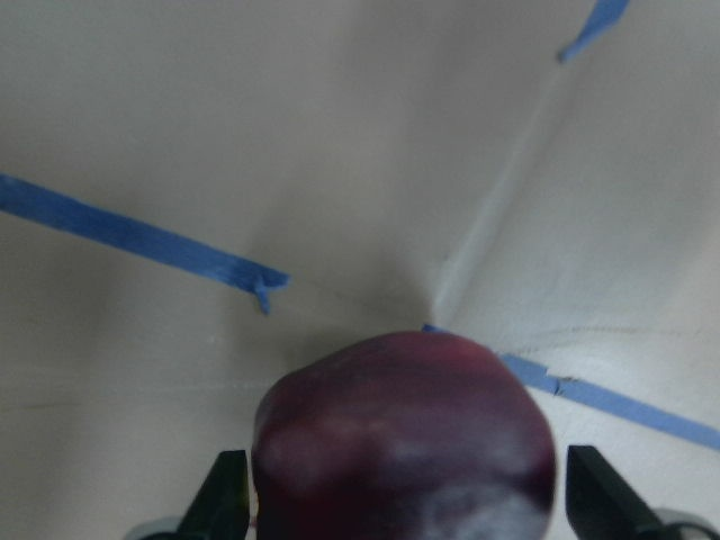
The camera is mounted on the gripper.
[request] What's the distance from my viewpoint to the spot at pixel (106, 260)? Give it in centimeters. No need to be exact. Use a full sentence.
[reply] The depth of the spot at pixel (106, 260) is 15 centimetres.
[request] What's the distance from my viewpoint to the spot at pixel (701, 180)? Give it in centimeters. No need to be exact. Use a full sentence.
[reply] The depth of the spot at pixel (701, 180) is 19 centimetres.
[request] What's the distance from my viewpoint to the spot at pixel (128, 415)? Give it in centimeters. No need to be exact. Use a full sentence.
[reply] The depth of the spot at pixel (128, 415) is 17 centimetres.
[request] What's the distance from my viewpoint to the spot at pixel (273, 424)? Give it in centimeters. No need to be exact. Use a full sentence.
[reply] The depth of the spot at pixel (273, 424) is 14 centimetres.
